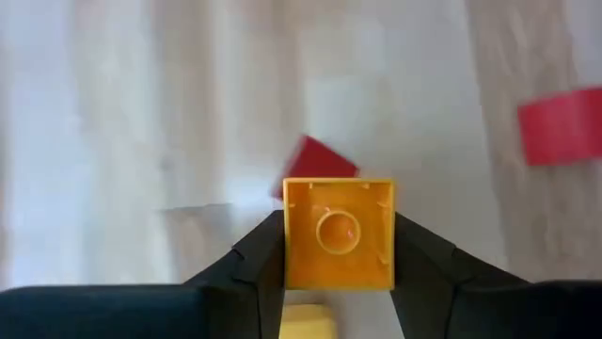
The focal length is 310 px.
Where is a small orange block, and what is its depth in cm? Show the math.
Position in the image: (340, 208)
Edge pixels: (339, 178), (339, 288)
Size in pixels = 288 - 178 = 110 px
Actual size: about 3.2 cm
Depth = focal length * actual size / size in pixels = 310 * 3.2 / 110 = 9.0 cm
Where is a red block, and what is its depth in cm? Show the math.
Position in the image: (559, 119)
Edge pixels: (558, 95), (569, 162)
Size in pixels = sqrt((569 - 558)^2 + (162 - 95)^2) = 68 px
Actual size: about 2.9 cm
Depth = focal length * actual size / size in pixels = 310 * 2.9 / 68 = 13.2 cm
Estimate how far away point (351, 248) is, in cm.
8.8
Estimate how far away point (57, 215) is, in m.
0.167
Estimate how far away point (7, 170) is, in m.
0.172
